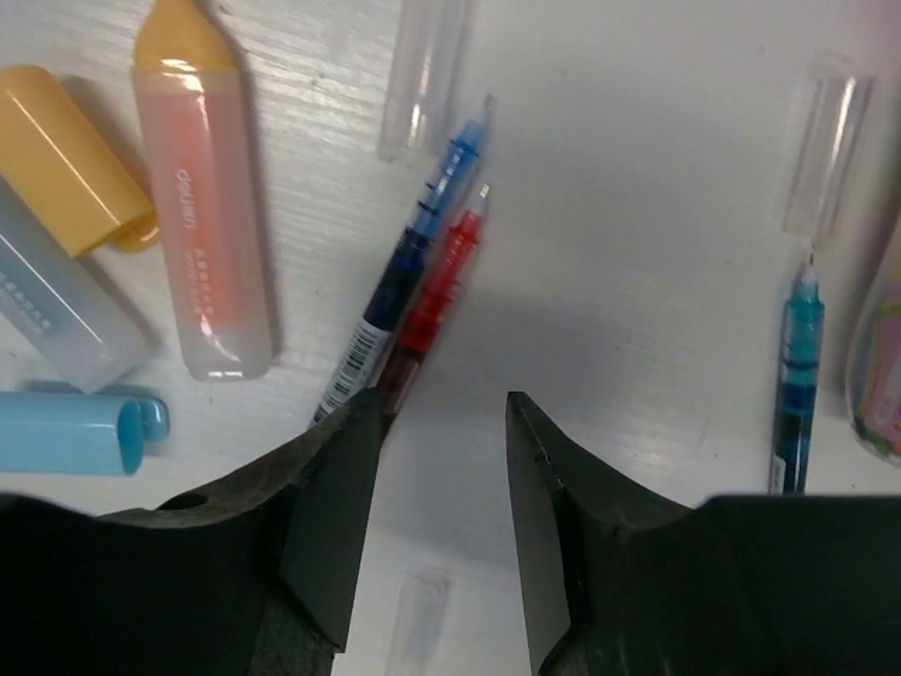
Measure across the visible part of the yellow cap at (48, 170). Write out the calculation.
Actual size ~ 2.3 cm
Opposite edges: (19, 194), (97, 132)
Size in pixels = sqrt((97 - 19)**2 + (194 - 132)**2) = 100 px
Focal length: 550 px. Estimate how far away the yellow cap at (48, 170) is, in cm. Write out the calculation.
Distance from the camera = focal length * actual size / size in pixels = 550 * 2.3 / 100 = 12.7 cm
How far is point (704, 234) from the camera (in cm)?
15.4
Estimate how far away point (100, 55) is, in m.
0.132
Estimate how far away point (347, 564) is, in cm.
11.2
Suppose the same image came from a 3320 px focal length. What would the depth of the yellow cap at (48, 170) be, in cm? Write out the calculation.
Distance from the camera = focal length * actual size / size in pixels = 3320 * 2.3 / 100 = 76.4 cm
